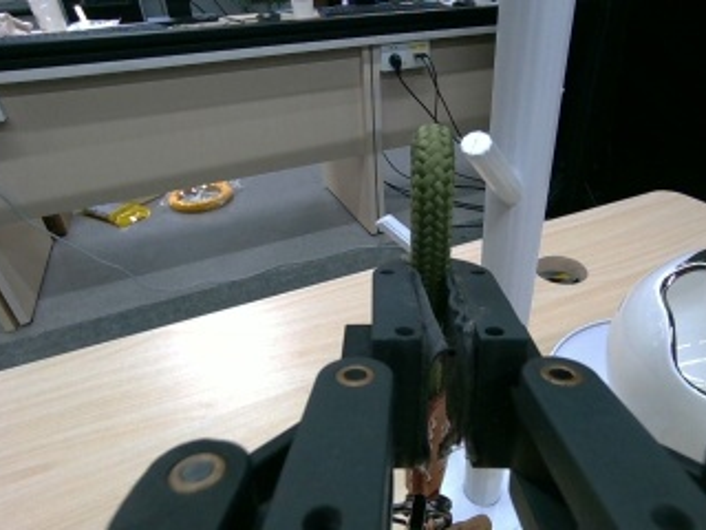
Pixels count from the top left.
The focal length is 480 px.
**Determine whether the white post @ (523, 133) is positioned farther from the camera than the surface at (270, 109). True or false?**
False.

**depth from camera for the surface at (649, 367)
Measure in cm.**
21.5 cm.

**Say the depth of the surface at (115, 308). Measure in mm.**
1554 mm.

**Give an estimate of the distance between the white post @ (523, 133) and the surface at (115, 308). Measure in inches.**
64.2 in.

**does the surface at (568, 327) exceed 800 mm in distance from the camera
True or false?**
False.

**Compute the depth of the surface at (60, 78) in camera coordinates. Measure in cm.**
121.6 cm.

